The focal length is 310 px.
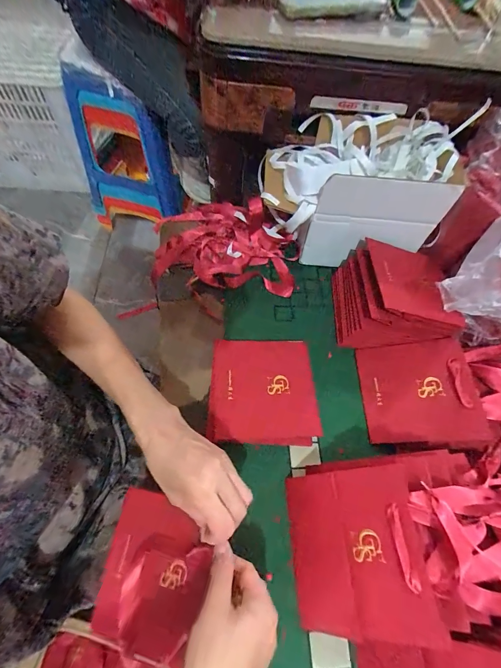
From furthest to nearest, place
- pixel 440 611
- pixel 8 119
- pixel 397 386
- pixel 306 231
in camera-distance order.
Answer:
pixel 8 119 → pixel 306 231 → pixel 397 386 → pixel 440 611

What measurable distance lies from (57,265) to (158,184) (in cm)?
81.6

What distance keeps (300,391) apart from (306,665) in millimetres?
279

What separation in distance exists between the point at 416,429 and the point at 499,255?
0.231m

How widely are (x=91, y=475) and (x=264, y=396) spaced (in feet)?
0.886

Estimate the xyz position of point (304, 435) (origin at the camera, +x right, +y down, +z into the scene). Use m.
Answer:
(0.071, 0.133, 0.405)

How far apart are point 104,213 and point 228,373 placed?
3.408 ft

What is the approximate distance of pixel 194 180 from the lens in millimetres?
1025

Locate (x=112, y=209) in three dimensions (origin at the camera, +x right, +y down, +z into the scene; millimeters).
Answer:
(-516, -465, 1153)

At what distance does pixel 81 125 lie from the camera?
0.963m

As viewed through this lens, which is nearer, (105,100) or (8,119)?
(105,100)

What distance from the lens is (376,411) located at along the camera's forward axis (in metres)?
0.431

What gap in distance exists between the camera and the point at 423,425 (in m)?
0.408

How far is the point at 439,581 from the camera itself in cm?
26.9

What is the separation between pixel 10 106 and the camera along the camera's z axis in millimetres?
1063

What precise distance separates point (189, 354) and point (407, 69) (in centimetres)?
49.8

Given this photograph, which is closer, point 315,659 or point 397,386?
point 315,659

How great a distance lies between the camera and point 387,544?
11.68 inches

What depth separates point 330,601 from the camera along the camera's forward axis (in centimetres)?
30.7

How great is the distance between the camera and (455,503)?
29.7 cm

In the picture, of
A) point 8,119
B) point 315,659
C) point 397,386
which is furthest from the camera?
point 8,119

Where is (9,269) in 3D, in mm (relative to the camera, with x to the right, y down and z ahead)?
(-236, -63, 301)

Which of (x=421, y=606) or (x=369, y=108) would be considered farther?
(x=369, y=108)
